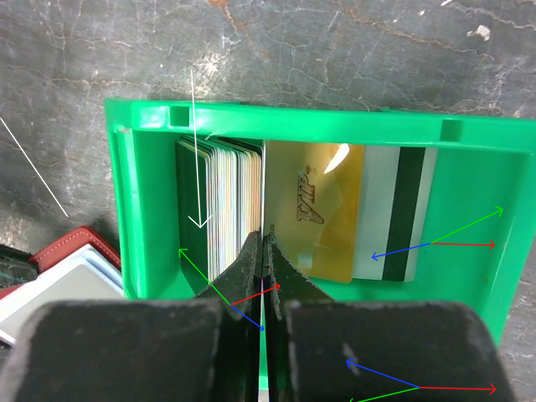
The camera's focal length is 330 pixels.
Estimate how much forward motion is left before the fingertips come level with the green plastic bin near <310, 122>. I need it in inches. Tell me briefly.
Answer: Approx. 0.4 in.
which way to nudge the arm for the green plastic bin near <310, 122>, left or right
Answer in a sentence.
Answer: Pretty sure it's right.
